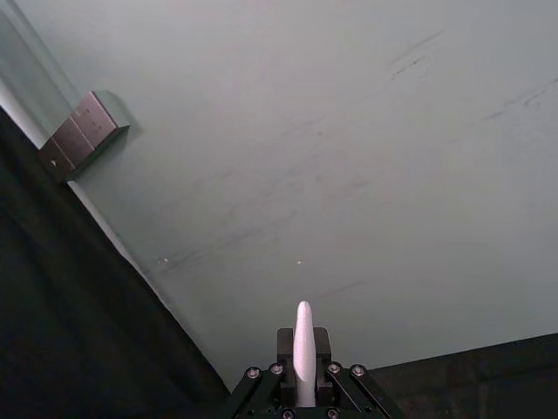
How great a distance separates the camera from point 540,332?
614mm

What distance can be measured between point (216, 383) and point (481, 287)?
0.703 metres

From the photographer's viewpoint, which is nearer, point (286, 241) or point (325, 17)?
point (325, 17)

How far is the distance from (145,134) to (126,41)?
0.182m

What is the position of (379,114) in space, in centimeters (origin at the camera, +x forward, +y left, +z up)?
(56.8, -16.8, 15.8)

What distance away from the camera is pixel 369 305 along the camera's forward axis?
0.709 m

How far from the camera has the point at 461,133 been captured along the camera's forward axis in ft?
1.764

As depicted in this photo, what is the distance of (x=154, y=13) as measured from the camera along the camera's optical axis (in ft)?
2.055

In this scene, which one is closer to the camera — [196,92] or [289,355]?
[289,355]

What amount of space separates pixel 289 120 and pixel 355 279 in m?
0.341

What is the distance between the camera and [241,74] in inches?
24.35

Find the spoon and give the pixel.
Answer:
(302, 326)

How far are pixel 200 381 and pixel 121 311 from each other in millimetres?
278

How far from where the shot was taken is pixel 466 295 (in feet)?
2.082

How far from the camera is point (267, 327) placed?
82.8 centimetres

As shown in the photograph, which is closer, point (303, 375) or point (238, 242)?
point (303, 375)

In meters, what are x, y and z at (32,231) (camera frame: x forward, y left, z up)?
(0.794, 0.573, -0.050)

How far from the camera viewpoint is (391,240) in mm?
641
